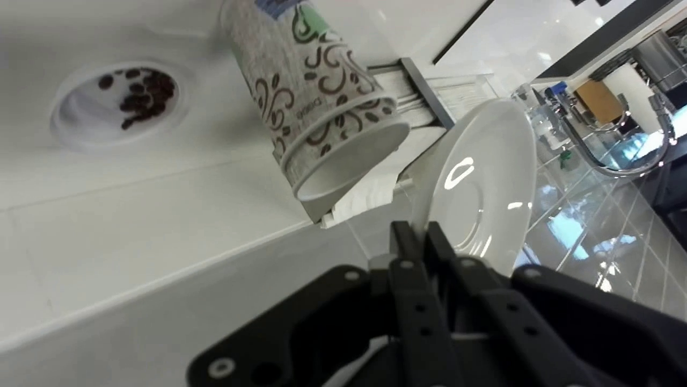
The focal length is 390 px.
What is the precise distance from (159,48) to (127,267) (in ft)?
0.696

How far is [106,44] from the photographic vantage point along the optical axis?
23.4cm

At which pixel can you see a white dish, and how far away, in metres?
[86, 115], 0.272 metres

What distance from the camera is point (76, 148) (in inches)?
11.36

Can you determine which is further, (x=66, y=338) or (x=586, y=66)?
(x=586, y=66)

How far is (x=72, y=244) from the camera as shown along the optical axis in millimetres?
349

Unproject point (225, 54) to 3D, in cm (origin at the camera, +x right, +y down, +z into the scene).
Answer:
(-9.1, -10.7, 29.6)

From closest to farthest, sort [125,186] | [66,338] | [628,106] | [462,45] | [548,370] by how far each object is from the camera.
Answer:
[548,370]
[66,338]
[125,186]
[462,45]
[628,106]

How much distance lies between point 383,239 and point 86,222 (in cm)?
36.4

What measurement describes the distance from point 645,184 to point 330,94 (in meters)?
1.879

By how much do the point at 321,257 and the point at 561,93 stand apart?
114.8cm

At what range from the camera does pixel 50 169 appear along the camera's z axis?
309 mm

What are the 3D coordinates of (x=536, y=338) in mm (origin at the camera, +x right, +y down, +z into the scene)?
(41, 31, 86)

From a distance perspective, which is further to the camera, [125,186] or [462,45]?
[462,45]

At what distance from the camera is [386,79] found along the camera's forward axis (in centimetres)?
45.3

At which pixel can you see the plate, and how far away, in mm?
(491,183), 212 mm

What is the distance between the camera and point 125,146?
1.039 ft

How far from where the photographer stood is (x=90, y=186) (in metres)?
0.359

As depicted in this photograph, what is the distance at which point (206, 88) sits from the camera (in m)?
0.322

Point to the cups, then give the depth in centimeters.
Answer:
[316,102], 22.1 centimeters
